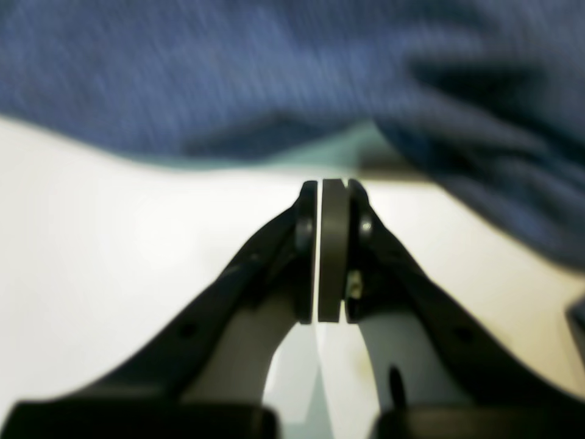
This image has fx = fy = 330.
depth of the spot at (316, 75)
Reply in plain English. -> Estimated at 17.0 cm.
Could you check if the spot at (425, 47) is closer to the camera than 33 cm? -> yes
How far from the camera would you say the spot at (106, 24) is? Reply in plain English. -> Close to 18.1 cm.
